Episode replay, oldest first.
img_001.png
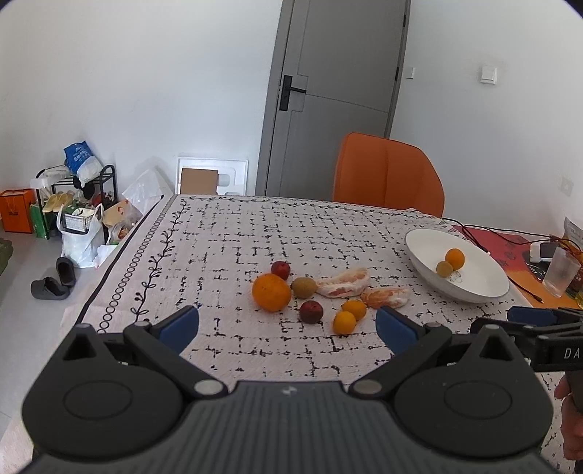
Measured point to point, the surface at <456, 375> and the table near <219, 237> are 0.38 meters apart.
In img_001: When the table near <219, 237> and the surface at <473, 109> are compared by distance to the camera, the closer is the table near <219, 237>.
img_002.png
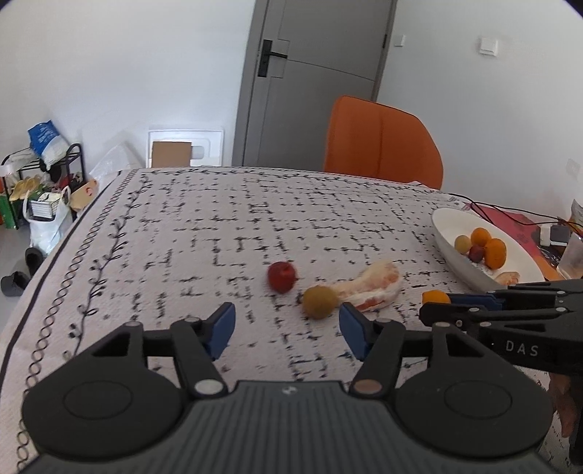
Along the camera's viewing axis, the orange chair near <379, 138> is 0.78 meters out.
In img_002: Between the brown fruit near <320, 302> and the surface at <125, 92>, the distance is 1.67 meters.
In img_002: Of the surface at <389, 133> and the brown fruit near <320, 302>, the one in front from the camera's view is the brown fruit near <320, 302>.
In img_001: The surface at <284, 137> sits 1.65 meters from the camera.
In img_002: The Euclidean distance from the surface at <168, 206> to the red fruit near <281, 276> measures 0.18 meters.
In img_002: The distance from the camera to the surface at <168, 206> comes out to 0.31 meters.
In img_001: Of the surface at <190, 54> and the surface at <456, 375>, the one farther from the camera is the surface at <190, 54>.
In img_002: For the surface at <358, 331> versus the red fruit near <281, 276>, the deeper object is the red fruit near <281, 276>.
